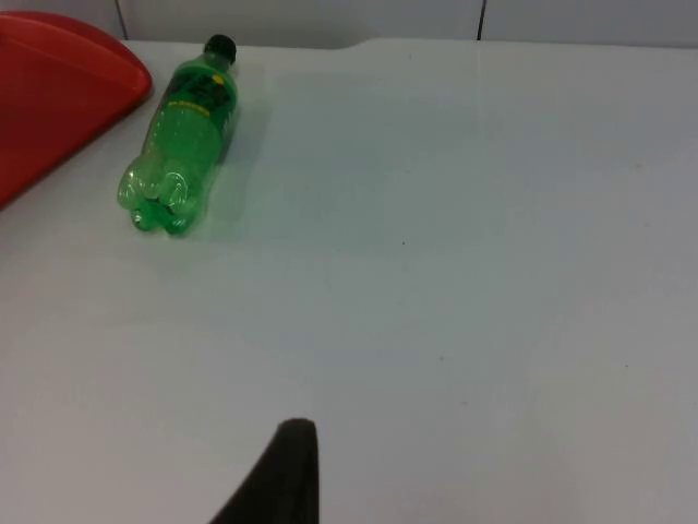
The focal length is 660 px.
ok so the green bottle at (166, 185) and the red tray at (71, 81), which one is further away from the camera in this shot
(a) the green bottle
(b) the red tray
b
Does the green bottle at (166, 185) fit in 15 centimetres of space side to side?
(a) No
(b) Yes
b
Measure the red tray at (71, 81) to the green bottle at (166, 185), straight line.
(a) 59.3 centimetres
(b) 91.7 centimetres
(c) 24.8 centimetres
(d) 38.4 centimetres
c
